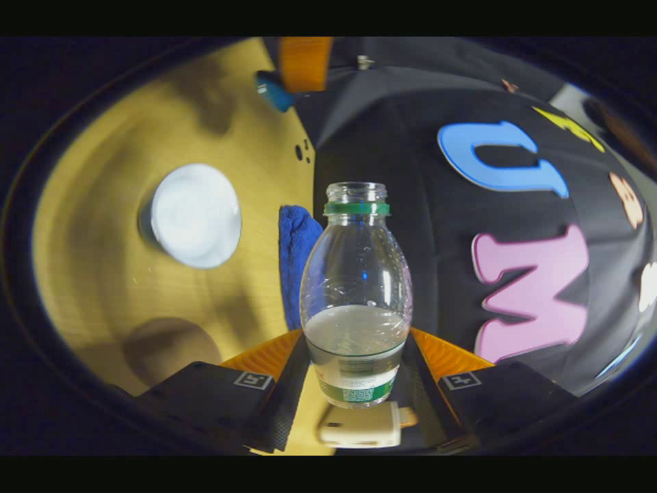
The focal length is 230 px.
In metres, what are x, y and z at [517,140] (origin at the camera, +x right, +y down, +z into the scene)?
(0.485, -0.334, 0.346)

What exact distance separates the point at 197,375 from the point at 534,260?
61.7 centimetres

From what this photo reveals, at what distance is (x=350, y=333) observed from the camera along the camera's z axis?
0.101 metres

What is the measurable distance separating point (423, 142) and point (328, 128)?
0.262 meters

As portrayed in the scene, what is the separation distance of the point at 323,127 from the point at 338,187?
54.9 cm

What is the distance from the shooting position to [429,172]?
476mm

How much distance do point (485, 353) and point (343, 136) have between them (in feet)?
2.393

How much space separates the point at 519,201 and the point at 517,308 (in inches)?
12.22

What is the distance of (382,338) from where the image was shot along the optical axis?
101 mm

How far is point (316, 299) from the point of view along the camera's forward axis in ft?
0.353

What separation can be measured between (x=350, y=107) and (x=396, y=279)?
1.927 feet

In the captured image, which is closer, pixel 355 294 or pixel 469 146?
pixel 355 294

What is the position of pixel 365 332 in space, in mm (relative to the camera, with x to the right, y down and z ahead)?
(18, 49, 100)

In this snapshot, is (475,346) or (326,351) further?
(475,346)

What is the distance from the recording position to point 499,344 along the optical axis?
1.134ft

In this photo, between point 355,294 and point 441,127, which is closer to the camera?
point 355,294

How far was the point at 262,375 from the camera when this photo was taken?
0.077 m

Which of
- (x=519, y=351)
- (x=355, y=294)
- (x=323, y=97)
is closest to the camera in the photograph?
(x=355, y=294)

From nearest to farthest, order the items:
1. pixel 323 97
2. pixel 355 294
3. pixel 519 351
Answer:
1. pixel 355 294
2. pixel 519 351
3. pixel 323 97

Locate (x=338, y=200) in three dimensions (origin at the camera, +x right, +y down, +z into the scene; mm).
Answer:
(5, -26, 106)

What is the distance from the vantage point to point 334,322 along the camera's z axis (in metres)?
0.103

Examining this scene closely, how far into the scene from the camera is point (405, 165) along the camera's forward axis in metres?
0.494

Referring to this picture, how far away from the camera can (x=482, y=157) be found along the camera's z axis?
1.334 ft
